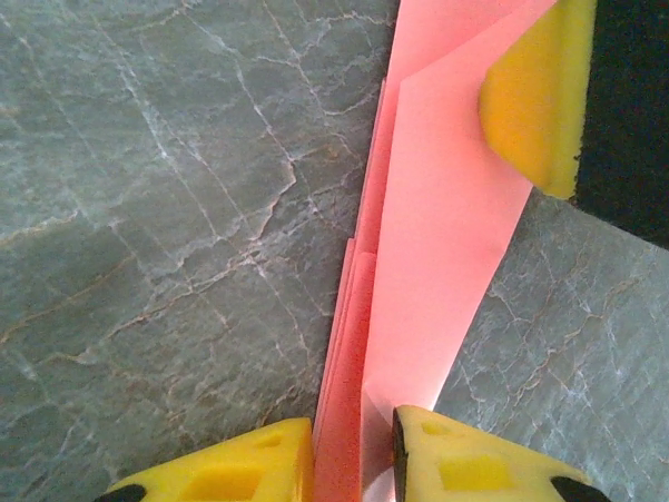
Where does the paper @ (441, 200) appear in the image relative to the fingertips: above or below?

In the image, the paper @ (441, 200) is above the fingertips.

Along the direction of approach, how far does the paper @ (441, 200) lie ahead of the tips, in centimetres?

Only counting the approach direction, the paper @ (441, 200) is forward of the fingertip plane by 4.0 centimetres.

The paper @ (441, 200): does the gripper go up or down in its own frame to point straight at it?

To aim directly at the paper @ (441, 200), the end effector must shift, in its own frame, up.

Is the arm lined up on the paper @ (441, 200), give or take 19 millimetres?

No.

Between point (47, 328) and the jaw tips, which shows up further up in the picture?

Point (47, 328) is further up in the picture.

